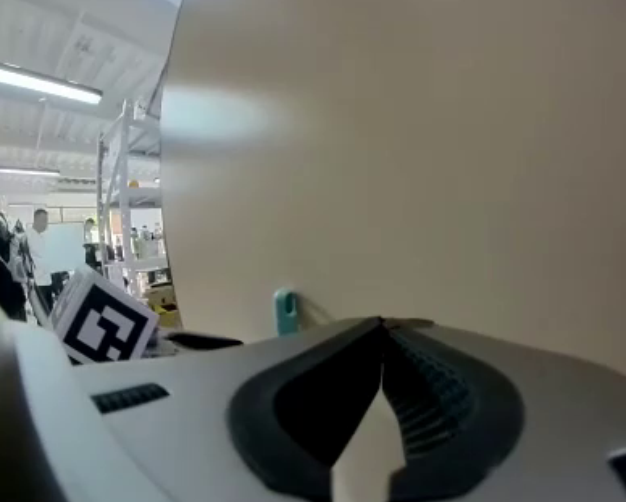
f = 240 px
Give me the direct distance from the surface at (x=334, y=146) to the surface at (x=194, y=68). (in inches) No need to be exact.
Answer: around 15 in
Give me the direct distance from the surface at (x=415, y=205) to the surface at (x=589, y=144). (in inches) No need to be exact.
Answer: around 6 in
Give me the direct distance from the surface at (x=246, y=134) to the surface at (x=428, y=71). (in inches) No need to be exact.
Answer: around 9 in
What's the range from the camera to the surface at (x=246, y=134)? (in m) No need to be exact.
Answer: around 0.30 m
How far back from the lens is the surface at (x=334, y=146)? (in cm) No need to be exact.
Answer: around 22 cm
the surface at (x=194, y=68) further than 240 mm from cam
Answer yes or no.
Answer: yes
